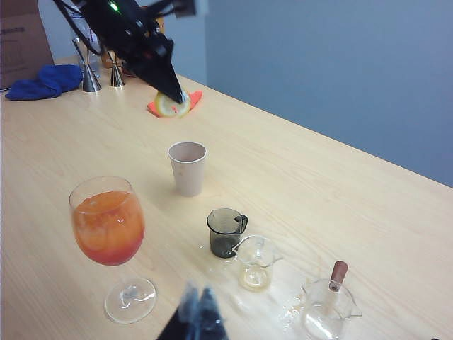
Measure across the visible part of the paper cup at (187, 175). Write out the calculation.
True size ≈ 10.9 cm
Endpoints: (187, 142), (187, 195)
Size in the image = 195 − 142 = 53 px
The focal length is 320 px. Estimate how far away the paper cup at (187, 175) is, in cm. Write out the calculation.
Depth = focal length × true size / size in the image = 320 × 10.9 / 53 = 65.8 cm
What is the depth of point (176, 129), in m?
0.89
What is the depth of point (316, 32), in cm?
165.3
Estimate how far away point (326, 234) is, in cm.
58.3
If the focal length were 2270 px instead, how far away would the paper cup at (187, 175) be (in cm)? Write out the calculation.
Depth = focal length × true size / size in the image = 2270 × 10.9 / 53 = 466.8 cm
